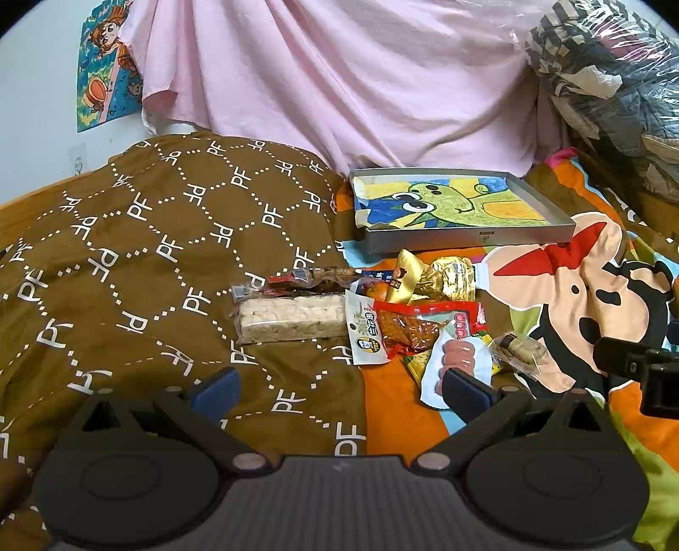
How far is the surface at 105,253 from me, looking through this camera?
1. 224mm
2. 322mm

1

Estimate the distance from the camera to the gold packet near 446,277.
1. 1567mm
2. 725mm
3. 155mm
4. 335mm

4

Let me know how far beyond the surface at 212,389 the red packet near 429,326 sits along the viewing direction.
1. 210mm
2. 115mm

1

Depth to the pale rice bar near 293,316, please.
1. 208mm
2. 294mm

2

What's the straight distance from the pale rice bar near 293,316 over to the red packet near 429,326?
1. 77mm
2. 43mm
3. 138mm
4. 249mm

3

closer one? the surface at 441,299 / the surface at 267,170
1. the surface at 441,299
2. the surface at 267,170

1

